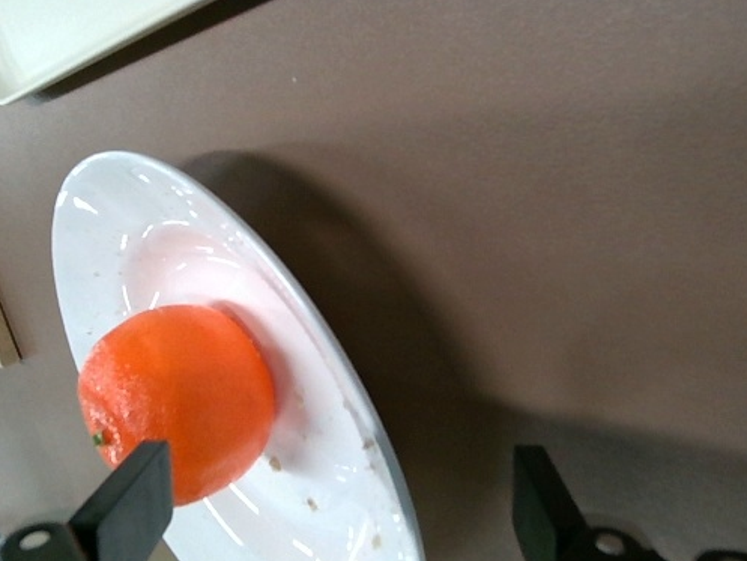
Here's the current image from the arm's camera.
(1) Seen from the wrist camera, is moving the plate at <316, 528> toward the orange at <176, 375> a move to the right or to the left?
Solution: left
(2) Which is it in the photo: is the orange at <176, 375> up or down from the plate at <316, 528>?
Solution: up
(3) Picture the gripper moving 1 inch forward the way it points: would its fingertips end up past the plate at <316, 528>? (Y/N)
Solution: N.
